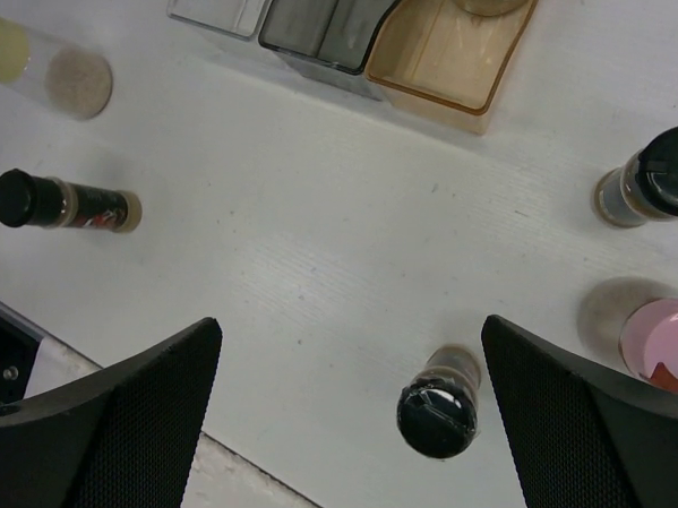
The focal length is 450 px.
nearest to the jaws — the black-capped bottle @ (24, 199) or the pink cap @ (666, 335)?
the pink cap

